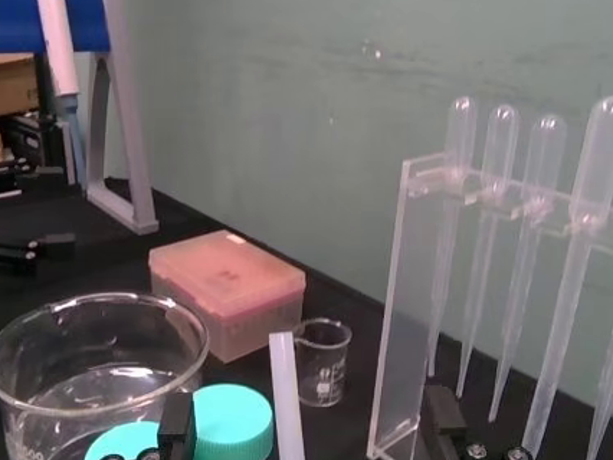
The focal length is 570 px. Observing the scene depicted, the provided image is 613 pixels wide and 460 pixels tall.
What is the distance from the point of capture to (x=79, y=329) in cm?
28.1

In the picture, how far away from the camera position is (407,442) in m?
0.366

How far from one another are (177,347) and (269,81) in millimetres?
775

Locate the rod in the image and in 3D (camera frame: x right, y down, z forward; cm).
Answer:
(284,403), at (-0.7, 5.1, 16.7)

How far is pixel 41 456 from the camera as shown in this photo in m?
0.208

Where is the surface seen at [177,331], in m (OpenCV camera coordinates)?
(-0.063, 0.050, 0.276)

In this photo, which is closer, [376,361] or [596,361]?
[376,361]

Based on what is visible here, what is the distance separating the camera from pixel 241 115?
1.070 meters

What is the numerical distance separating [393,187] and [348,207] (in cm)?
10.0

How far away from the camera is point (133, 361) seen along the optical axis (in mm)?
289

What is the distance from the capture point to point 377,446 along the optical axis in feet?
1.165

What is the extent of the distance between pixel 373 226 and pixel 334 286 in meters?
0.345

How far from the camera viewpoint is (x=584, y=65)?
61.0 centimetres

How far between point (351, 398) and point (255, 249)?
0.518 ft

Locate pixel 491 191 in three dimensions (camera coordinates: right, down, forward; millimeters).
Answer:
(87, -18, 272)

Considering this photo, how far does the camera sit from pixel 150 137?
1355 millimetres

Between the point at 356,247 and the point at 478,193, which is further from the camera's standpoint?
the point at 356,247

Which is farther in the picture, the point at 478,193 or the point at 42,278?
the point at 42,278
